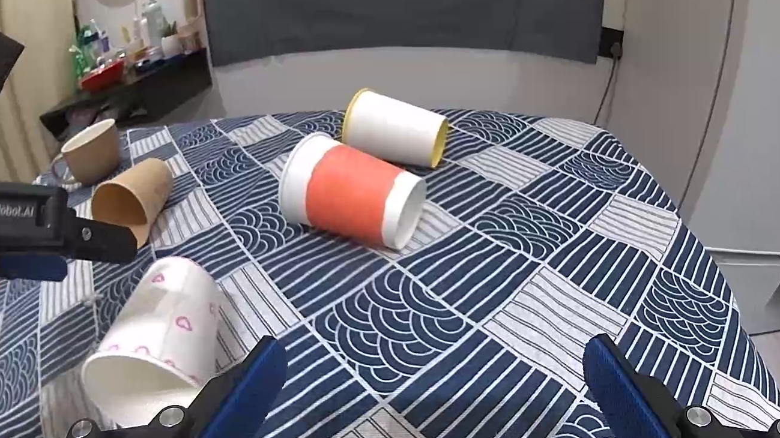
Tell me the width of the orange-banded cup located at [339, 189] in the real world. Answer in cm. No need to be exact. 6
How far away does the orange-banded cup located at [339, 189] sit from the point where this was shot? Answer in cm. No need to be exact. 24
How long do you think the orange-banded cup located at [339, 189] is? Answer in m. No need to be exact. 0.10
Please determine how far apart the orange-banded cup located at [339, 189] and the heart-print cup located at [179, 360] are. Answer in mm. 150
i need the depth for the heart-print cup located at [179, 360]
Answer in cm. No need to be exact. 13
